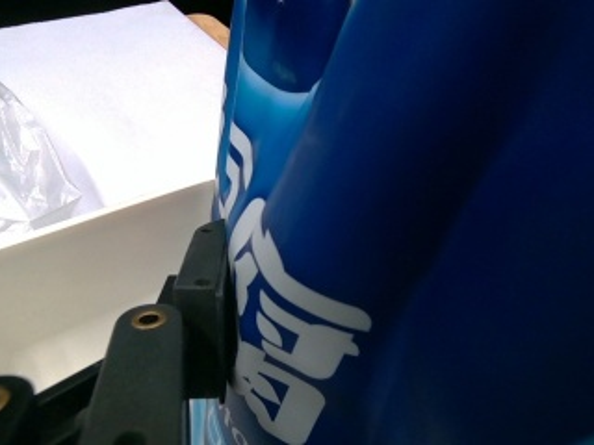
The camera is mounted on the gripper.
In the real scene, the spot at (117, 266) and the spot at (97, 110) are separated by 22 cm, point to point.
Along the camera's viewing axis, the spot at (73, 312) is 21 cm out.
As for the spot at (197, 288) and the spot at (117, 266), the farther away is the spot at (117, 266).
distance from the spot at (203, 388) to the spot at (19, 282) is roughly 15 cm
